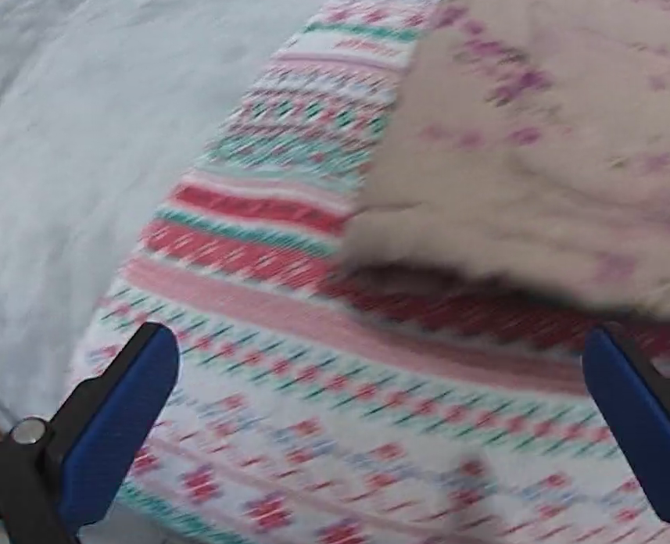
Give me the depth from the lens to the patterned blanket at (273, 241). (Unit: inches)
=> 7.5in from the camera.
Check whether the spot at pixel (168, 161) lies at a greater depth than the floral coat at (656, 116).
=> yes
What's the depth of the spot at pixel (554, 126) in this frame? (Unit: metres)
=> Depth: 0.180m.
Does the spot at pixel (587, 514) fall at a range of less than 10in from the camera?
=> yes
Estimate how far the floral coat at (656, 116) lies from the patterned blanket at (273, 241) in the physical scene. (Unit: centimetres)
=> Roughly 19.0cm in a straight line.
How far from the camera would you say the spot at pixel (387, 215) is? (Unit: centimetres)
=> Estimated at 15.9cm.
